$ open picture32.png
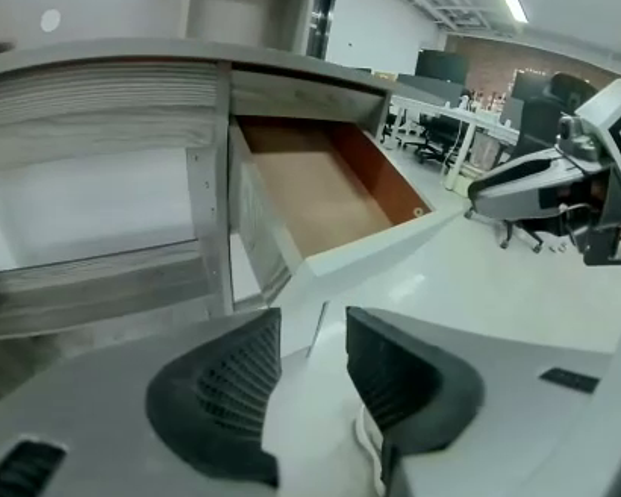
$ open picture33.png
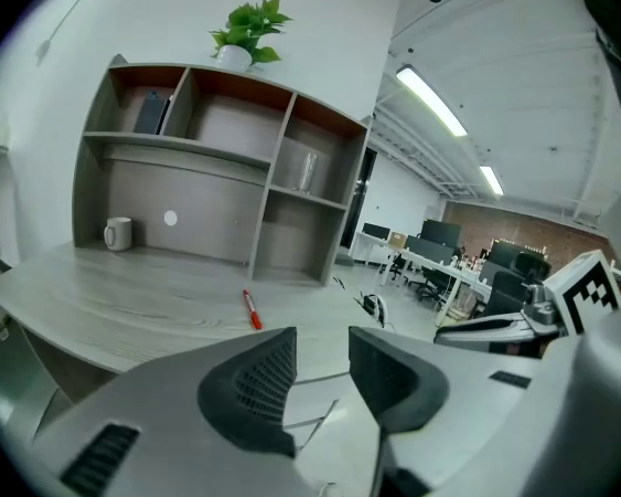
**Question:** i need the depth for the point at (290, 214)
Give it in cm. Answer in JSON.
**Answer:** {"result_cm": 58.7}

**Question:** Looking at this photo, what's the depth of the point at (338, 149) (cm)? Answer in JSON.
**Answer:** {"result_cm": 56.7}

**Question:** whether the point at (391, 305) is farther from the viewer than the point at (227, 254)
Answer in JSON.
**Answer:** {"result": true}

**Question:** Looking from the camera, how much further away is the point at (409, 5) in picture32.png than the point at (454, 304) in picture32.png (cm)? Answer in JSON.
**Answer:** {"result_cm": 153.1}

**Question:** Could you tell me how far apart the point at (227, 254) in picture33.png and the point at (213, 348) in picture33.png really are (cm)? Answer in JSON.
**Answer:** {"result_cm": 54.4}

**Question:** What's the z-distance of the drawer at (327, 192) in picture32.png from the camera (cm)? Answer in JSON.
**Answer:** {"result_cm": 26.9}

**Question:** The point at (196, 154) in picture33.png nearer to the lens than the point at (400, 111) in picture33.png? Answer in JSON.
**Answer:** {"result": true}

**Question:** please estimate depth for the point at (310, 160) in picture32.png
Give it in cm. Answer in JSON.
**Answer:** {"result_cm": 28.6}

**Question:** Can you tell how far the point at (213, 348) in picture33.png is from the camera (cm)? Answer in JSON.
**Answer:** {"result_cm": 7.6}

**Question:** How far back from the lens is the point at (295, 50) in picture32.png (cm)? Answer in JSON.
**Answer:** {"result_cm": 39.3}

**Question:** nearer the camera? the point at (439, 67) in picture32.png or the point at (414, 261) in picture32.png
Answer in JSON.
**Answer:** {"result": "point at (414, 261) in picture32.png"}

